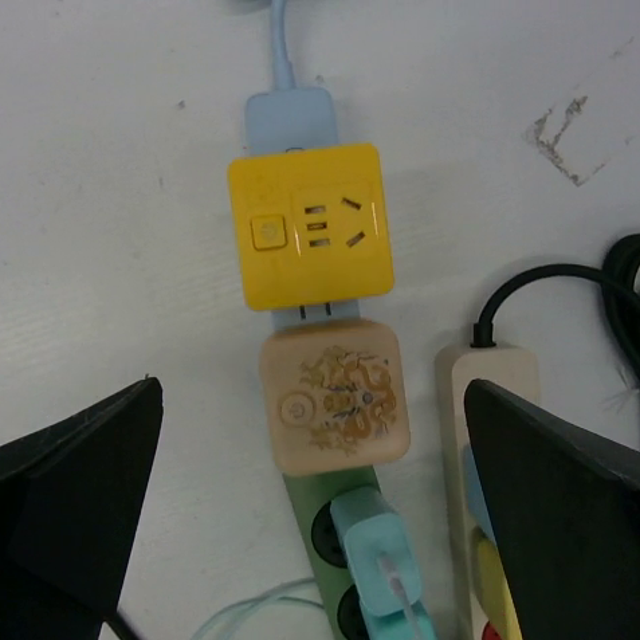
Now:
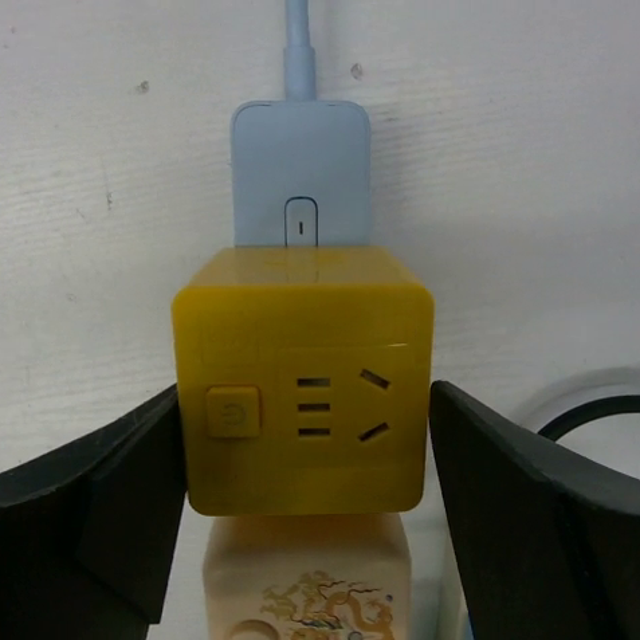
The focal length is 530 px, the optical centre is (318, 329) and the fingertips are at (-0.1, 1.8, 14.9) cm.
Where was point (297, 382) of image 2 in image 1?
[305, 210]
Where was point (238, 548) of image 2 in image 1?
[279, 335]
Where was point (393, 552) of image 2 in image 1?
[382, 326]
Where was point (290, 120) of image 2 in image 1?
[281, 101]
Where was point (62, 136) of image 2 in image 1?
[124, 141]
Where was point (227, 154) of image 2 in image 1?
[241, 140]
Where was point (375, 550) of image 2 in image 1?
[370, 327]
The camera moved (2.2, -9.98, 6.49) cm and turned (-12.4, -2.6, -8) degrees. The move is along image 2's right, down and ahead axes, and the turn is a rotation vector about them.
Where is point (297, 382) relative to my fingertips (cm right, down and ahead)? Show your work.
In image 1: (305, 210)
Lens distortion: small
With the camera's turn undone = (305, 210) rotated by (12.4, 2.6, 8) degrees = (355, 83)
Shift in y = 83 − 382 = -299 px
Pixels from centre = 83 − 329 = -246 px
Depth = (focal length × move down − pixels from centre × move ahead) ÷ shift = (530 × (-9.98) − (-246) × 6.49) ÷ (-299) = (-5289.4 − (-1596.54)) ÷ (-299) = -3692.86 ÷ (-299) = 12.4 cm
Right of the camera = (x − centre x) × depth ÷ focal length = (297 − 318) × 12.4 ÷ 530 = -0.5 cm
Down from the camera = (y − centre y) × depth ÷ focal length = (382 − 329) × 12.4 ÷ 530 = 1.2 cm
From the fingertips = (right, down, depth) − fingertips = (-0.5, 1.2, 12.4) − (-0.1, 1.8, 14.9) = (-0.4, -0.6, -2.5) cm
Is that point where the fingertips would close? no
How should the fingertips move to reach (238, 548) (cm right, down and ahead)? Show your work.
In image 1: (279, 335)
Lens distortion: small
With the camera's turn undone = (279, 335) rotated by (12.4, 2.6, 8) degrees = (310, 215)
Shift in y = 215 − 548 = -333 px
Pixels from centre = 215 − 329 = -114 px
Depth = (focal length × move down − pixels from centre × move ahead) ÷ shift = (530 × (-9.98) − (-114) × 6.49) ÷ (-333) = (-5289.4 − (-739.86)) ÷ (-333) = -4549.54 ÷ (-333) = 13.7 cm
Right of the camera = (x − centre x) × depth ÷ focal length = (238 − 318) × 13.7 ÷ 530 = -2.1 cm
Down from the camera = (y − centre y) × depth ÷ focal length = (548 − 329) × 13.7 ÷ 530 = 5.7 cm
From the fingertips = (right, down, depth) − fingertips = (-2.1, 5.7, 13.7) − (-0.1, 1.8, 14.9) = (-2.0, 3.9, -1.2) cm
Is that point where the fingertips would close? maybe
